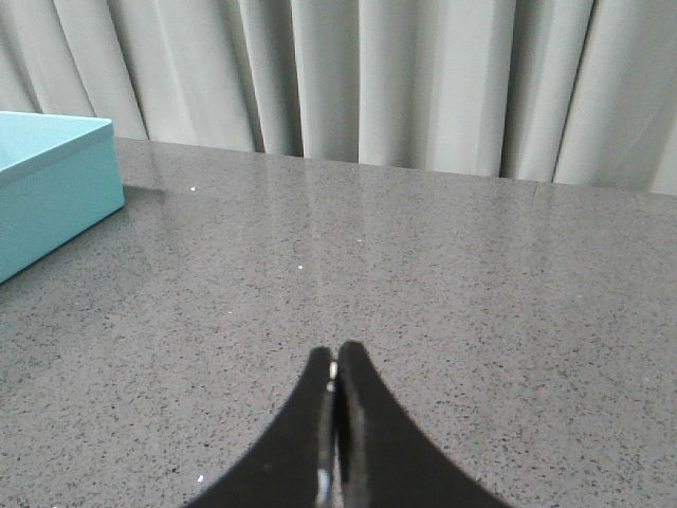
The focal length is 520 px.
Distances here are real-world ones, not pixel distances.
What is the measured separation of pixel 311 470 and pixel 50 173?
0.529 m

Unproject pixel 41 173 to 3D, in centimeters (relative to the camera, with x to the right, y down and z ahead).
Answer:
(-28.0, -6.6, 50.1)

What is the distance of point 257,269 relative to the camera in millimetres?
489

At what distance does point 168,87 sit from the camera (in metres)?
0.785

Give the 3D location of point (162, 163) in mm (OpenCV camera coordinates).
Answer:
(-242, -110, 731)

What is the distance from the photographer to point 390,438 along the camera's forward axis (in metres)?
0.076

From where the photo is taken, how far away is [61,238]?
0.538 m

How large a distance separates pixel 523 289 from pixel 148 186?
46.8 cm

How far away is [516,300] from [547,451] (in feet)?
0.480

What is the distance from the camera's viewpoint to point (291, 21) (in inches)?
27.32

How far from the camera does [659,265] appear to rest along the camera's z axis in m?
0.462

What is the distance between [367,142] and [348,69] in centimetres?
10.1

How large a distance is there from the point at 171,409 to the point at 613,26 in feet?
1.763

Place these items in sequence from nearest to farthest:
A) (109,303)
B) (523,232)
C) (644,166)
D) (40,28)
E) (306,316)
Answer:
1. (306,316)
2. (109,303)
3. (523,232)
4. (644,166)
5. (40,28)

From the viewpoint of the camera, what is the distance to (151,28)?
0.748 metres

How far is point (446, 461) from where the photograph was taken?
0.070 m

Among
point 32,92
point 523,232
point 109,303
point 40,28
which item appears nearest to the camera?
point 109,303

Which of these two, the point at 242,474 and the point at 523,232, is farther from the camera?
the point at 523,232

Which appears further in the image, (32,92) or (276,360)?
(32,92)

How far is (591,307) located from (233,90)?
0.547m

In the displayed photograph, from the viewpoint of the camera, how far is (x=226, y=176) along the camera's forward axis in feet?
2.241

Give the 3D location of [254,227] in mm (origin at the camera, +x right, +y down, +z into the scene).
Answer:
(-87, -16, 561)

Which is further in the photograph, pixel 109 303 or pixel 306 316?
pixel 109 303
